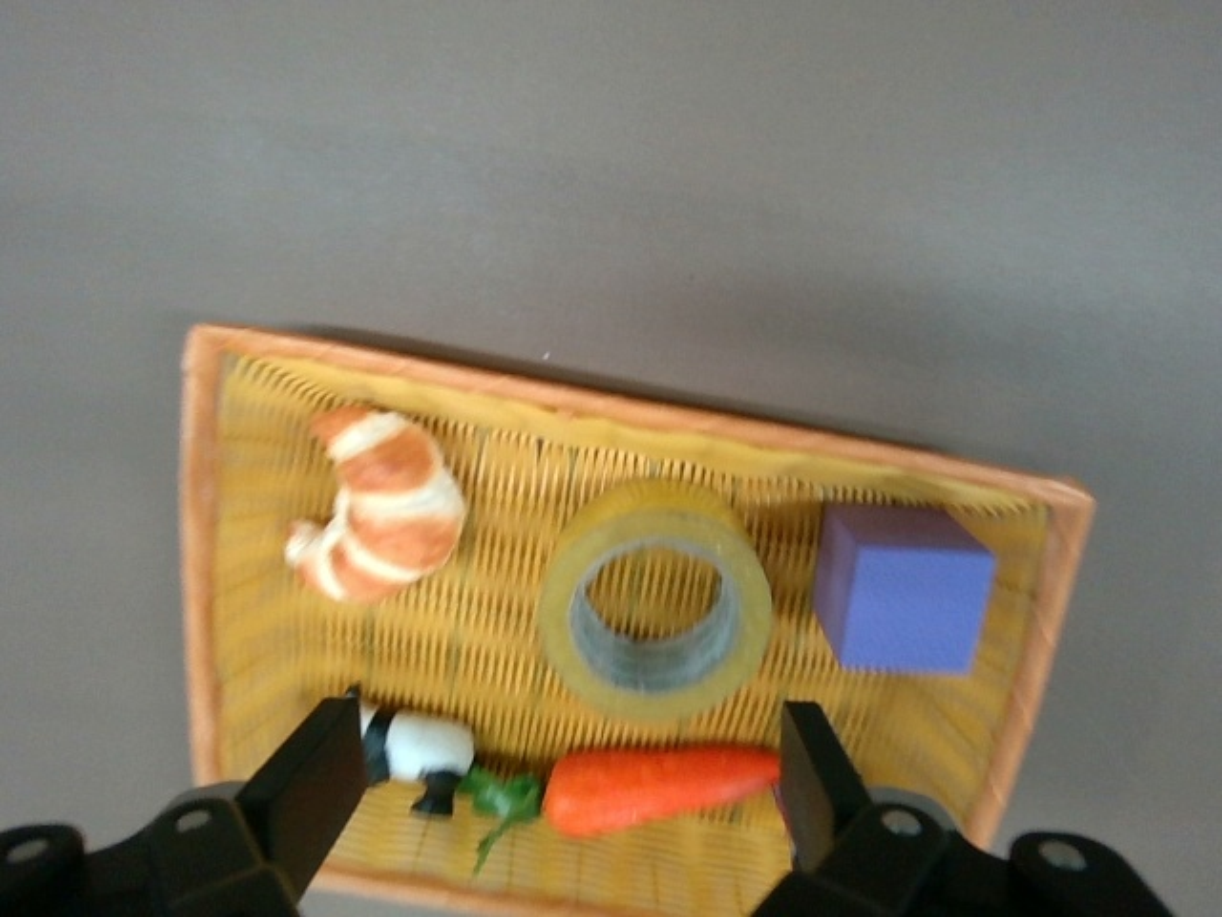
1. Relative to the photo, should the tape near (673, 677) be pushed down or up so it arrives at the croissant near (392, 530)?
up
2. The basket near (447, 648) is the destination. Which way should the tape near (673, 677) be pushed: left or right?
left
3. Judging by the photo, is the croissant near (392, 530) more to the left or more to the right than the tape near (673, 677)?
left
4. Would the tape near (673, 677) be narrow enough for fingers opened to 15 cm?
yes
